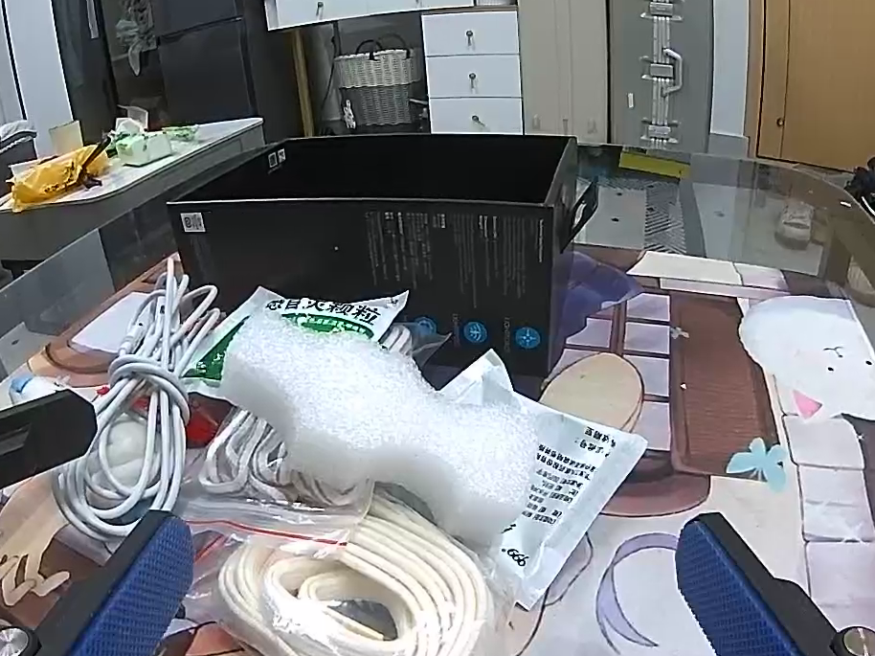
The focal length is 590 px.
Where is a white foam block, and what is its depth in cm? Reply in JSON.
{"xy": [380, 411], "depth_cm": 15.6}
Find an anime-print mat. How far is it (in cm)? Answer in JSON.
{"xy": [696, 440], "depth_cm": 20.3}
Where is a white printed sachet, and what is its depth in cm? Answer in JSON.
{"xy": [562, 487], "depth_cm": 17.5}
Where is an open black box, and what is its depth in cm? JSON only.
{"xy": [380, 229], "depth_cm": 22.6}
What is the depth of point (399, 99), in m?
2.084
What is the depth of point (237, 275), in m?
0.258
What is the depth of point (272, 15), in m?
1.960
